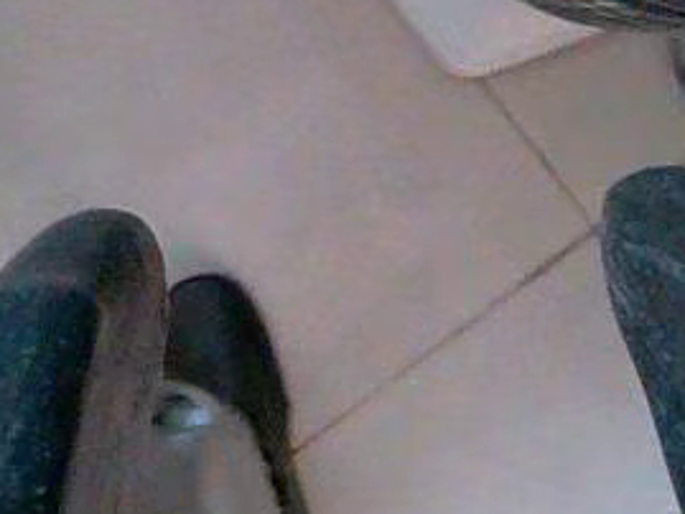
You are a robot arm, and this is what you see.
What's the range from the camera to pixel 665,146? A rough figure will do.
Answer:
Approx. 61 centimeters.
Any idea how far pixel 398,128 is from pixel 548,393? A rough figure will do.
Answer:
Approx. 18 centimeters.
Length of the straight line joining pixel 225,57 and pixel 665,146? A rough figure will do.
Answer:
Approx. 27 centimeters.
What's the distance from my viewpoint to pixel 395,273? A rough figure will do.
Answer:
Approx. 63 centimeters.
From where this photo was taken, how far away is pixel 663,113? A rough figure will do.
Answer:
Approx. 61 centimeters.
